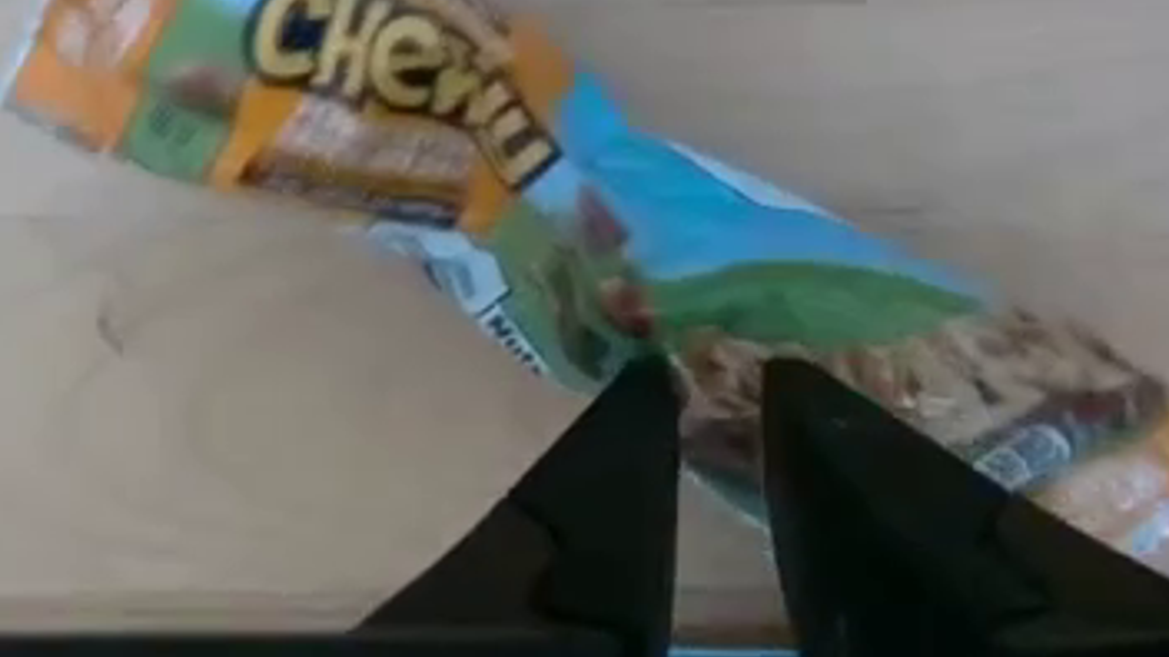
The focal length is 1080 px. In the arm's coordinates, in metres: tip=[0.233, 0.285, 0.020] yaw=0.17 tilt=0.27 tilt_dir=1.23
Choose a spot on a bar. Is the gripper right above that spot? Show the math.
Bar: at (602, 227)
Where the gripper would land: (697, 374)
Offset right in the picture ~ -0.009 m
Offset up in the picture ~ 0.016 m
Picture right, in the arm's axes = (cos(yaw), sin(yaw)) = (cos(0.17), sin(0.17)) = (0.986, 0.169)
Picture up, in the arm's axes = (-sin(yaw), cos(yaw)) = (-0.169, 0.986)
Move = offset right * picture right + offset up * picture up = -0.009 * (0.986, 0.169) + 0.016 * (-0.169, 0.986) = (-0.012, 0.014) m
Target = tip + move = (0.233, 0.285) + (-0.012, 0.014) = (0.221, 0.299) m
Distance to move = sqrt((-0.012)**2 + 0.014**2) = 0.018 m
Lined up (within 0.02 m)? 0.018 < 0.02, so yes
